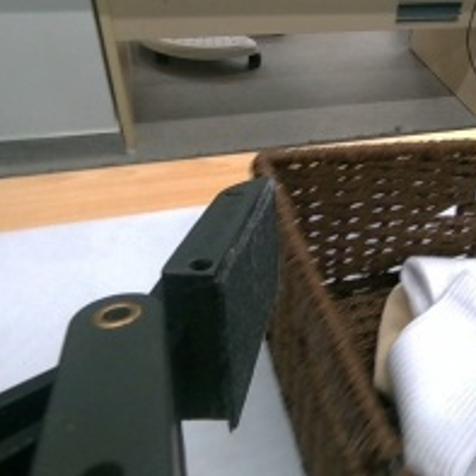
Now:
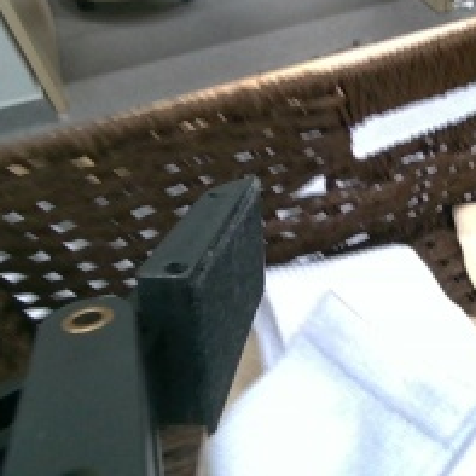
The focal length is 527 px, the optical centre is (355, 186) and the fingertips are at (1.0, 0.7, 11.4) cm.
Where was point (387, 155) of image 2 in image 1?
out of view
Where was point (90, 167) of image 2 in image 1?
[344, 171]
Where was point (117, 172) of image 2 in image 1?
[355, 178]
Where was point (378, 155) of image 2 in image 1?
out of view
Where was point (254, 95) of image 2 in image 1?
[439, 145]
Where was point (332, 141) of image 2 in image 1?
[469, 184]
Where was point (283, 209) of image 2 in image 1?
[430, 222]
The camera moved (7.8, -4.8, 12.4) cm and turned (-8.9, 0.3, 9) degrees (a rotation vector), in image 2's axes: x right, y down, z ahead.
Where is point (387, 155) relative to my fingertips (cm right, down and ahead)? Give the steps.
In image 1: out of view, so can't triangulate
Depth ≈ 23.9 cm
Right of the camera = (x - centre x) × depth / focal length = (387 - 355) × 23.9 / 527 = 1.5 cm
Down from the camera = (y - centre y) × depth / focal length = (155 - 186) × 23.9 / 527 = -1.4 cm
Offset = (right, down, depth) - fingertips = (1.5, -1.4, 23.9) - (1.0, 0.7, 11.4) = (0.5, -2.1, 12.5) cm
Is that point where the fingertips would close? no
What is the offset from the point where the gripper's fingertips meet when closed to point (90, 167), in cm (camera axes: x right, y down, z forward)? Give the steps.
In image 1: (344, 171)
Lens distortion: small
Corrected for the turn = (344, 171) rotated by (8.9, -0.3, -9) degrees = (332, 91)
Parallax in x = 332 - 90 = 242 px
Pixels from centre = 332 - 355 = -23 px
Depth = (focal length × move right - pixels from centre × move ahead) / parallax = (527 × 7.8 - (-23) × 12.4) / 242 = (4110.6 - (-285.2)) / 242 = 4395.8 / 242 = 18.2 cm
Right of the camera = (x - centre x) × depth / focal length = (90 - 355) × 18.2 / 527 = -9.2 cm
Down from the camera = (y - centre y) × depth / focal length = (167 - 186) × 18.2 / 527 = -0.7 cm
Offset = (right, down, depth) - fingertips = (-9.2, -0.7, 18.2) - (1.0, 0.7, 11.4) = (-10.2, -1.4, 6.8) cm
Is that point where the fingertips would close? no
